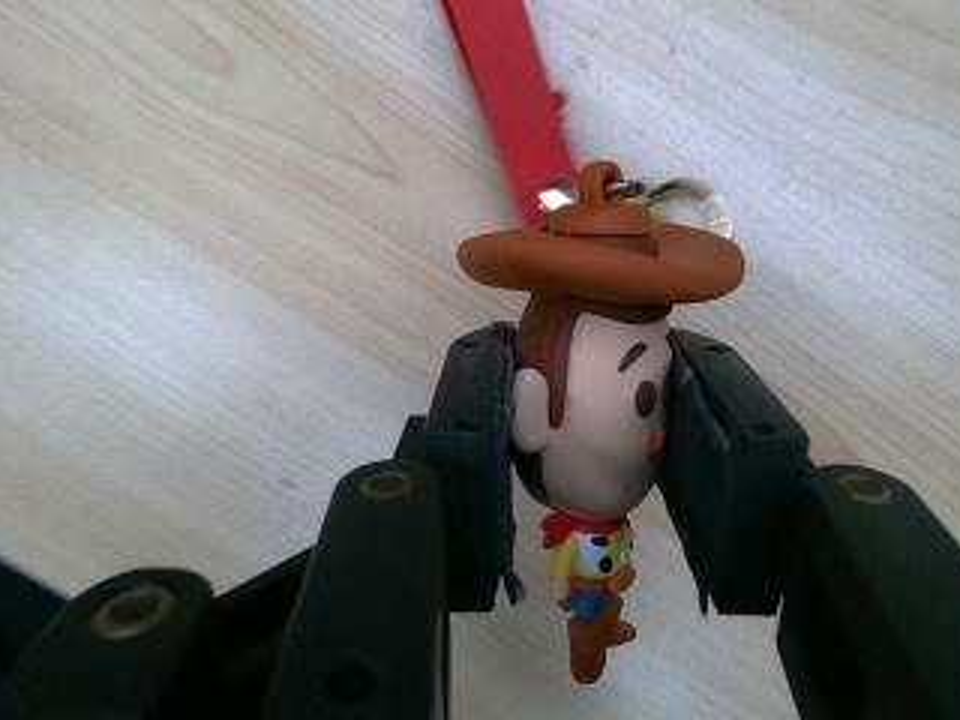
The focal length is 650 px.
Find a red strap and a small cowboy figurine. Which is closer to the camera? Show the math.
Red strap: at (523, 103), depth ≈ 15.3 cm
Small cowboy figurine: at (607, 268), depth ≈ 8.9 cm
Compare the depths: 8.9 < 15.3
Closer: small cowboy figurine
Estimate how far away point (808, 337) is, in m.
0.16
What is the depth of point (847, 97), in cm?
16.2
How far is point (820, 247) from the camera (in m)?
0.16
